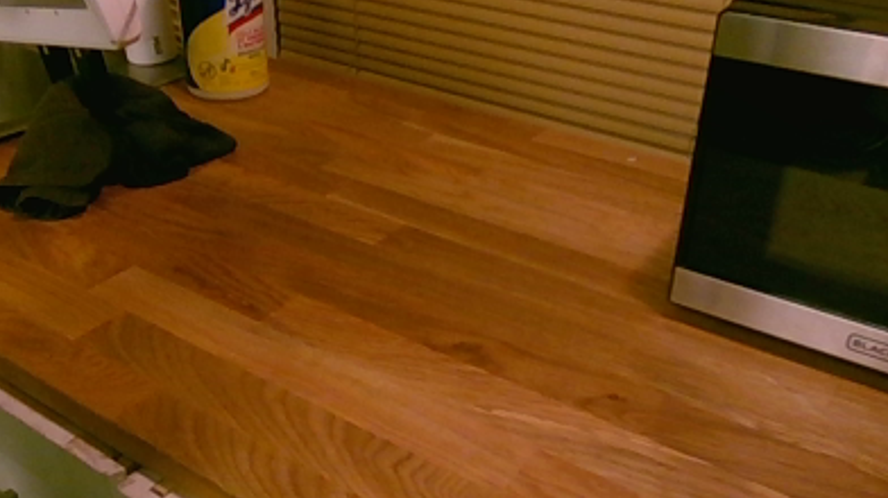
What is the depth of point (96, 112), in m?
0.93
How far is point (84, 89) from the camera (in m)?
0.92
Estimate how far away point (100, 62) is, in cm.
91.0
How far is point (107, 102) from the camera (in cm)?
93.5
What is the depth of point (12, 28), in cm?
91.7
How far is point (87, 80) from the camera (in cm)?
90.7
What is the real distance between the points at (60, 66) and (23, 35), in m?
0.05
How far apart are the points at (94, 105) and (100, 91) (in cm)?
1.6
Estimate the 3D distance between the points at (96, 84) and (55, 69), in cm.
5.1
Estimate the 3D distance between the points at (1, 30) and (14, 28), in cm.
2.5
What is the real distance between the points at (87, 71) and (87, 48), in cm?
2.3
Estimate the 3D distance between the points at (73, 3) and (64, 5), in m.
0.01
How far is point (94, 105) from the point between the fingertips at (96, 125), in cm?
3.8
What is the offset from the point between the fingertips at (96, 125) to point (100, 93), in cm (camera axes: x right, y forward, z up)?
1.5, -3.2, 2.8
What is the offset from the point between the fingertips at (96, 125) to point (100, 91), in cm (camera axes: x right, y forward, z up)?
1.6, -3.3, 3.0
